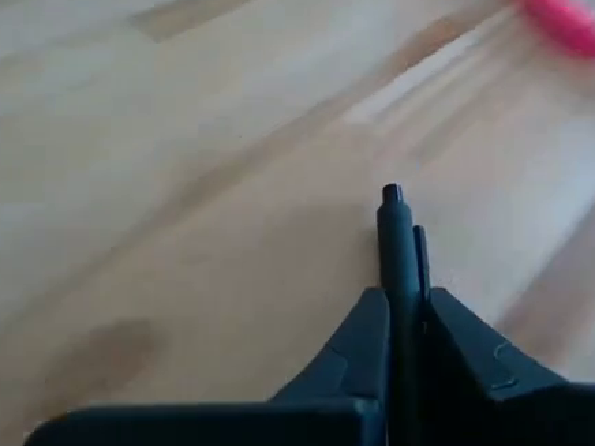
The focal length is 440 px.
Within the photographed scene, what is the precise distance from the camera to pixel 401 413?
0.279ft

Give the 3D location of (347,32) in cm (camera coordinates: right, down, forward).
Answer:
(2.5, -9.6, 22.2)

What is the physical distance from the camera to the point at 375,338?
0.248 ft

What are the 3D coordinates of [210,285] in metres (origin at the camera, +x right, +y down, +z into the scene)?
(-0.025, 0.019, 0.135)

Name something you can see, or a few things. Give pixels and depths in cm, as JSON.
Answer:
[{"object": "thin black pen", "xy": [395, 244], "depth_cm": 11.3}]

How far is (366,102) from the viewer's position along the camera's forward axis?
0.185 meters

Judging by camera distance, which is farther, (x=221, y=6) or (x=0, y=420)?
(x=221, y=6)

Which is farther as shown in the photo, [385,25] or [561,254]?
[385,25]

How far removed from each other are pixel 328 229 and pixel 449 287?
0.043 m

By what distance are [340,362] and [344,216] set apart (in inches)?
3.27

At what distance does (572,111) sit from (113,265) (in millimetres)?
182

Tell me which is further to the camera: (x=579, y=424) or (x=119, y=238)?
(x=119, y=238)

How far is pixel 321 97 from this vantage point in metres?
0.190

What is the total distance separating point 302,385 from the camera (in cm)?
6.2

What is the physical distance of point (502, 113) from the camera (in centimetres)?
17.3

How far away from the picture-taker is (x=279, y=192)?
0.514ft

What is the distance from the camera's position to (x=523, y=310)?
0.389 ft
